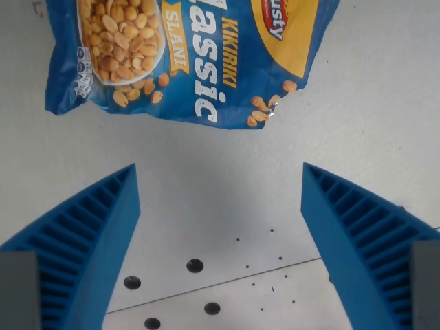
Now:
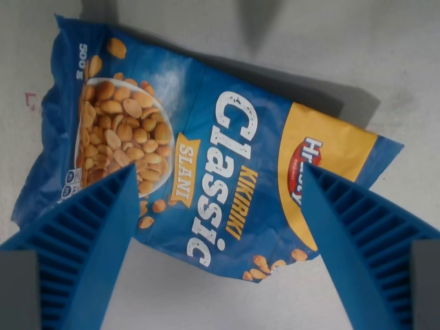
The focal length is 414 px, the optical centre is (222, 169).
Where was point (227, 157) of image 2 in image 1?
[207, 12]
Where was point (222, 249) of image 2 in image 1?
[224, 101]
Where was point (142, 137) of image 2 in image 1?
[132, 13]
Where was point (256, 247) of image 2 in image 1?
[251, 89]
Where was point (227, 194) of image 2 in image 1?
[217, 49]
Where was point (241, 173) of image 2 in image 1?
[223, 25]
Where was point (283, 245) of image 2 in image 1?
[273, 80]
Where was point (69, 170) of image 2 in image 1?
[78, 46]
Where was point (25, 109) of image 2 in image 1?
[35, 18]
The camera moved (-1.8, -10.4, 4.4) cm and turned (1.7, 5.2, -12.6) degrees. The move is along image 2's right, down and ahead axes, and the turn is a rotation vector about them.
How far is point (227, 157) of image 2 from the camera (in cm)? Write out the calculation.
Match in image 1: (207, 12)
Lens distortion: small
With the camera's turn undone = (207, 12) rotated by (-1.7, -5.2, 12.6) degrees = (203, 22)
Disparity in y = 22 - 157 = -135 px
Pixels from centre = 22 - 169 = -147 px
Depth = (focal length * move down - pixels from centre * move ahead) / disparity = (414 * (-10.4) - (-147) * 4.4) / (-135) = (-4305.6 - (-646.8)) / (-135) = -3658.8 / (-135) = 27.1 cm
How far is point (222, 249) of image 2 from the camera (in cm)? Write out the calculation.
Match in image 1: (224, 101)
Lens distortion: small
With the camera's turn undone = (224, 101) rotated by (-1.7, -5.2, 12.6) degrees = (200, 111)
Disparity in y = 111 - 249 = -138 px
Pixels from centre = 111 - 169 = -58 px
Depth = (focal length * move down - pixels from centre * move ahead) / disparity = (414 * (-10.4) - (-58) * 4.4) / (-138) = (-4305.6 - (-255.2)) / (-138) = -4050.4 / (-138) = 29.4 cm
